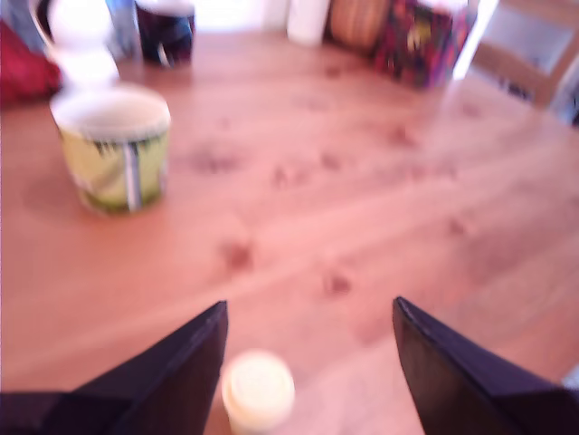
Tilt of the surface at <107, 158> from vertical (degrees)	6
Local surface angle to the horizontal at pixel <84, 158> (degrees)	84
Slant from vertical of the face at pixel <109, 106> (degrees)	15
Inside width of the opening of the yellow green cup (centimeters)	7.6
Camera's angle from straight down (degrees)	51
